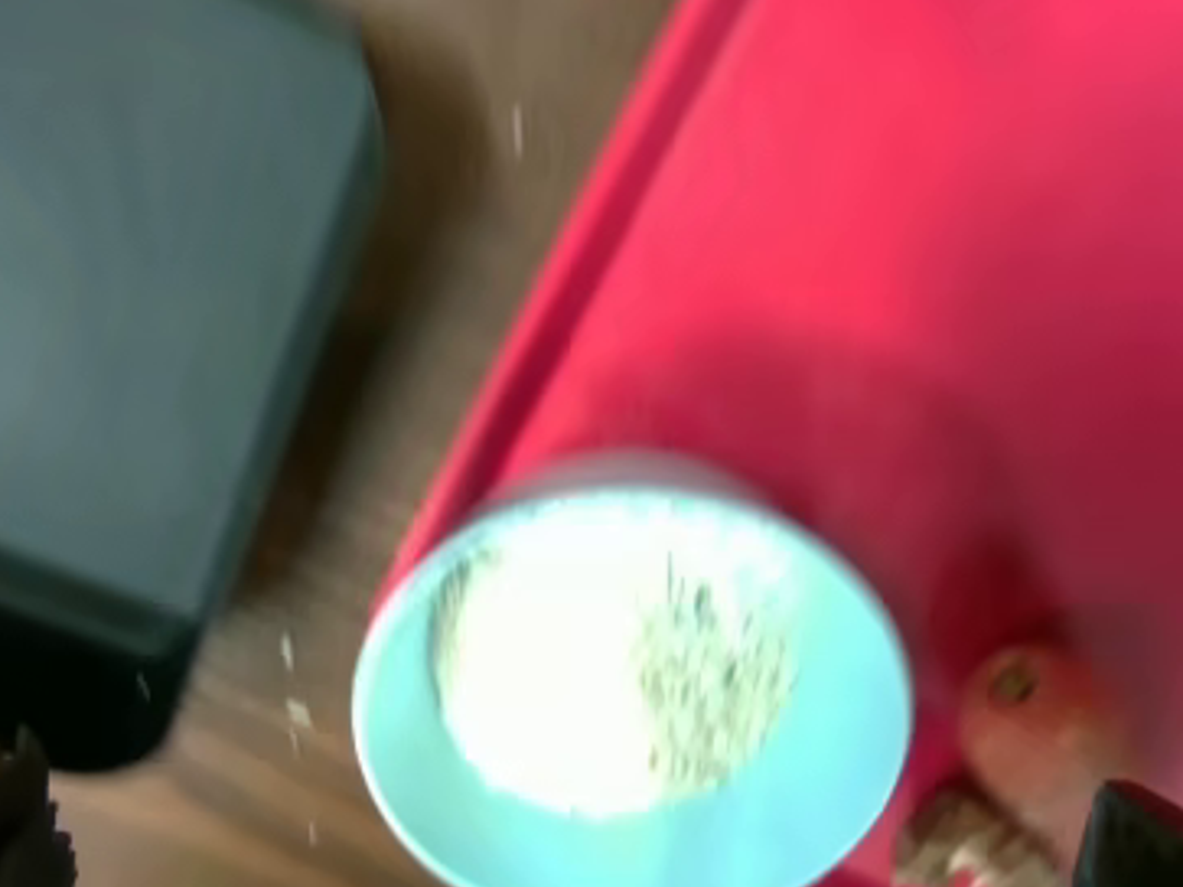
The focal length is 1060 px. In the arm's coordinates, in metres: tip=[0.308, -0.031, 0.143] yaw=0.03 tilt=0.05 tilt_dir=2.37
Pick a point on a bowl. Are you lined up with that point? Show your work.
Bowl: pixel (676, 869)
Where the gripper would land: (593, 324)
Offset right in the picture ≈ 0.025 m
Offset up in the picture ≈ -0.135 m
Picture right, in the arm's axes = (cos(yaw), sin(yaw)) = (cos(0.03), sin(0.03)) = (1.000, 0.030)
Picture up, in the arm's axes = (-sin(yaw), cos(yaw)) = (-0.030, 1.000)
Move = offset right * picture right + offset up * picture up = 0.025 * (1.000, 0.030) + (-0.135) * (-0.030, 1.000) = (0.029, -0.134) m
New position = tip + move = (0.308, -0.031) + (0.029, -0.134) = (0.337, -0.165) m
Length of the move = sqrt(0.029^2 + (-0.134)^2) = 0.137 m
Lined up (within 0.02 m)? 0.137 >= 0.02, so no
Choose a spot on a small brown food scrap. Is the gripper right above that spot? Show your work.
Small brown food scrap: pixel (966, 839)
Where the gripper would land: (593, 324)
Offset right in the picture ≈ 0.100 m
Offset up in the picture ≈ -0.129 m
Picture right, in the arm's axes = (cos(yaw), sin(yaw)) = (cos(0.03), sin(0.03)) = (1.000, 0.030)
Picture up, in the arm's axes = (-sin(yaw), cos(yaw)) = (-0.030, 1.000)
Move = offset right * picture right + offset up * picture up = 0.100 * (1.000, 0.030) + (-0.129) * (-0.030, 1.000) = (0.104, -0.126) m
New position = tip + move = (0.308, -0.031) + (0.104, -0.126) = (0.412, -0.157) m
Length of the move = sqrt(0.104^2 + (-0.126)^2) = 0.163 m
Lined up (within 0.02 m)? 0.163 >= 0.02, so no
